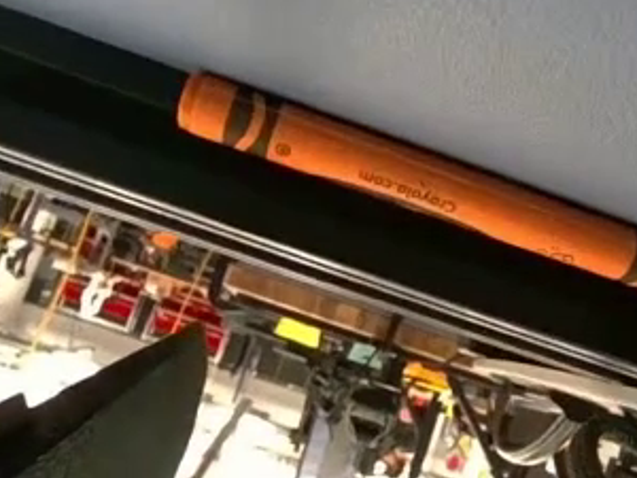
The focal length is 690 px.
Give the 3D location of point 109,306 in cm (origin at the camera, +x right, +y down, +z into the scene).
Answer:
(-122.3, 40.2, 421.7)

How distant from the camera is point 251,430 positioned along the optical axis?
3055mm

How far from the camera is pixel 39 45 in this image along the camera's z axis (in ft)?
0.355

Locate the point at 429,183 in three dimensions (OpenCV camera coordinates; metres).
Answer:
(0.017, -0.008, 0.100)

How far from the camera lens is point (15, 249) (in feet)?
13.391

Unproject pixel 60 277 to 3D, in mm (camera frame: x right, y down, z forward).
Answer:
(-1479, 221, 4151)

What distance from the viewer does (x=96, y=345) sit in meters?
4.177

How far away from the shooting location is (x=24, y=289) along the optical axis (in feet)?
13.488

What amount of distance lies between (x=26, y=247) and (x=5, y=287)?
253 millimetres

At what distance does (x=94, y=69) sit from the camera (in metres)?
0.109

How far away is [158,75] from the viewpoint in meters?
0.107

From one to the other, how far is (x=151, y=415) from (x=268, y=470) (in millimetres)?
3100

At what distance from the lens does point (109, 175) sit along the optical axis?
11.4 centimetres

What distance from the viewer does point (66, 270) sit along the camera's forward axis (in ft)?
13.595
